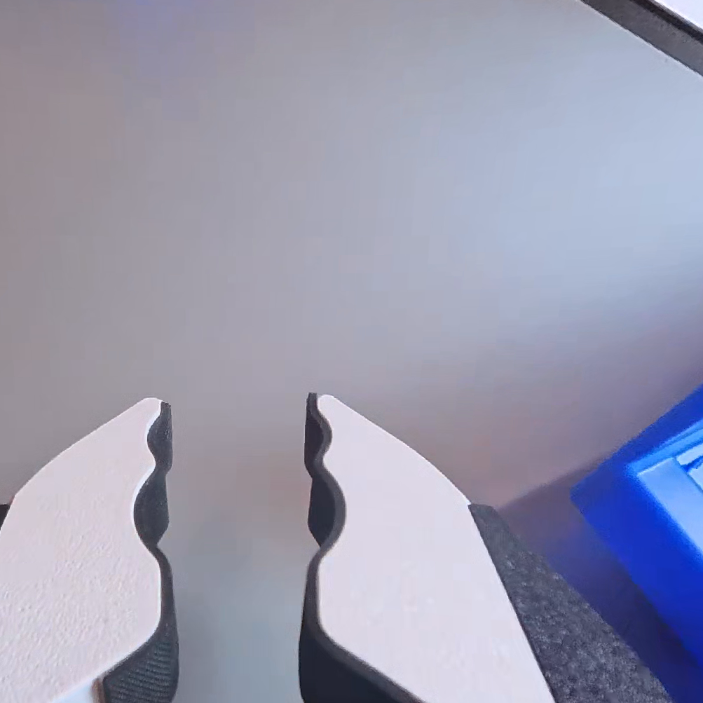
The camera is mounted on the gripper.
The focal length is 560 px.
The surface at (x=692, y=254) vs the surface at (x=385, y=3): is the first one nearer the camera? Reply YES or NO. YES
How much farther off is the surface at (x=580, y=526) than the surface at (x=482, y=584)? 120 millimetres
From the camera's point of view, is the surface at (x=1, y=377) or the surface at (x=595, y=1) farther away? the surface at (x=595, y=1)
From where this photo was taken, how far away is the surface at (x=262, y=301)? 232 millimetres
